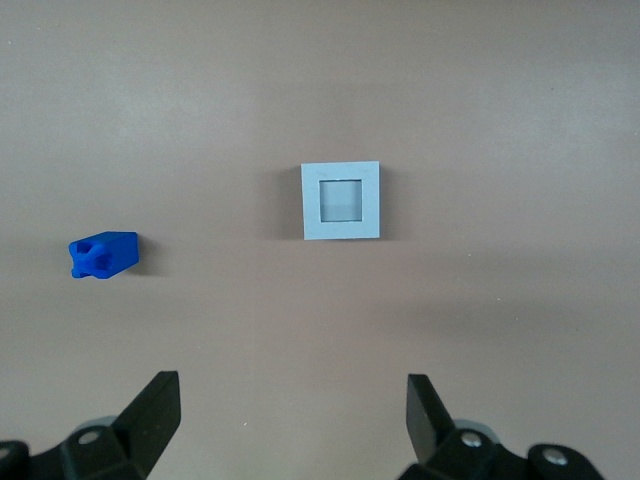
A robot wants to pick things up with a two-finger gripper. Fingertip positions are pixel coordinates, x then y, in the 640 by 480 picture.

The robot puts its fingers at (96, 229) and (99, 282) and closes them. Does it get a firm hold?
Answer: Yes

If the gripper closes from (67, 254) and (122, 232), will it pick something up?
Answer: Yes

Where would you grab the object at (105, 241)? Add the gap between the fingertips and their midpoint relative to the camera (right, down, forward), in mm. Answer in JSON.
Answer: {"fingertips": [[90, 289], [104, 224]], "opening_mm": 90, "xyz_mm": [-291, 21, 489]}

